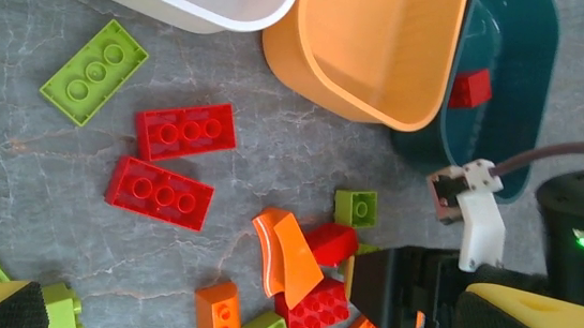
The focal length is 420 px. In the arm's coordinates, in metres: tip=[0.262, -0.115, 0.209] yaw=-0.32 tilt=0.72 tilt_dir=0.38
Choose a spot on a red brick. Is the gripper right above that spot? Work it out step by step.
Red brick: pixel (469, 88)
Going straight down, the gripper lands at: (72, 202)
Error right in the image ≈ 0.373 m
Error up in the image ≈ 0.087 m
Image right, in the arm's axes = (cos(yaw), sin(yaw)) = (cos(-0.32), sin(-0.32)) = (0.949, -0.315)
Image up, in the arm's axes = (-sin(yaw), cos(yaw)) = (0.315, 0.949)
Move = error right · image right + error up · image up = 0.373 · (0.949, -0.315) + 0.087 · (0.315, 0.949) = (0.381, -0.035) m
Target = tip + move = (0.262, -0.115) + (0.381, -0.035) = (0.643, -0.150) m
Length of the move = √(0.381² + (-0.035)²) = 0.383 m
Lined up (within 0.02 m)? 0.383 ≥ 0.02, so no
